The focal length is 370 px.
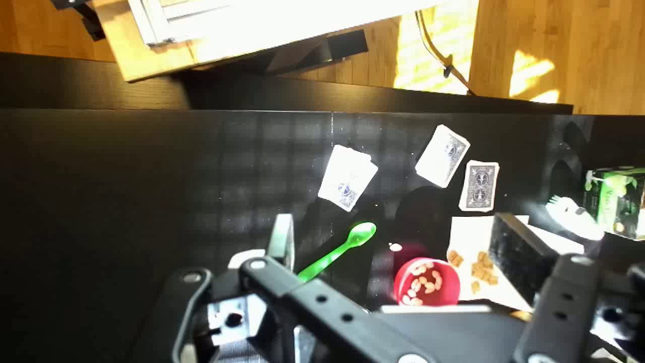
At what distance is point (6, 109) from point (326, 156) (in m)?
0.44

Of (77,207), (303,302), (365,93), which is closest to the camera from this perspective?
(303,302)

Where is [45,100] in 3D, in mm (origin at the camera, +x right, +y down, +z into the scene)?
(-447, -135, 592)

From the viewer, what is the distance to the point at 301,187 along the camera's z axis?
0.59 meters

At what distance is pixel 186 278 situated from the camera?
0.10 meters

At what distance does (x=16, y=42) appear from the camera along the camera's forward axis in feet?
3.60

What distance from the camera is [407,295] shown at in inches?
26.19

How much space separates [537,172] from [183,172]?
2.033 feet

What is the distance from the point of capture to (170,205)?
0.56 m

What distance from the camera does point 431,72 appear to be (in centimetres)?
143.2

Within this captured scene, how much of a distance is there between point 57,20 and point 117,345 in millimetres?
1035

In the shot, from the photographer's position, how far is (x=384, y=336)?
7.7cm

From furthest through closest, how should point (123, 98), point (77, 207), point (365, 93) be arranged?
point (365, 93), point (123, 98), point (77, 207)

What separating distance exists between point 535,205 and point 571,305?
0.69 m

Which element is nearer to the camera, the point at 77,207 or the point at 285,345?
the point at 285,345

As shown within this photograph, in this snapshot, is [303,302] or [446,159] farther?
[446,159]

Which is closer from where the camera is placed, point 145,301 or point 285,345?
point 285,345

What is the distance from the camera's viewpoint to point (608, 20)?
5.168 feet

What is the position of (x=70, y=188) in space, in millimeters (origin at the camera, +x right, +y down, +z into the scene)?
(-359, 6, 523)

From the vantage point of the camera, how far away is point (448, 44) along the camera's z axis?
56.81 inches

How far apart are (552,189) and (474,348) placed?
73.1 cm

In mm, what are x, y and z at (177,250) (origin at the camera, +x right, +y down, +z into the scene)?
(-227, 102, 569)

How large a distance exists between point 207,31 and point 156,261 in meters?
0.35
